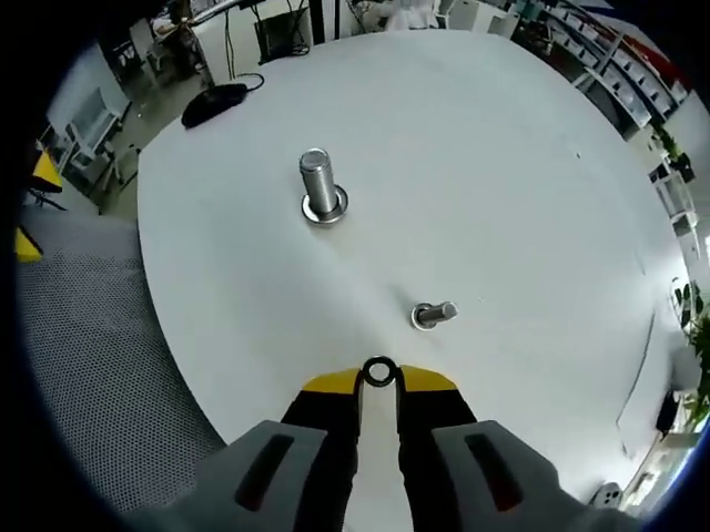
1. What depth would a depth sensor at the camera report for the spot at (x=229, y=293)? I need it in centimeters. Reply in plain English.
The depth is 17.5 cm.
2. Depth reading at the spot at (x=321, y=114)? I need it in centimeters. Reply in plain English.
The depth is 23.6 cm.
3. Need the farther of the spot at (x=294, y=259) and the spot at (x=239, y=93) from the camera. Reply in plain English.
It would be the spot at (x=239, y=93).
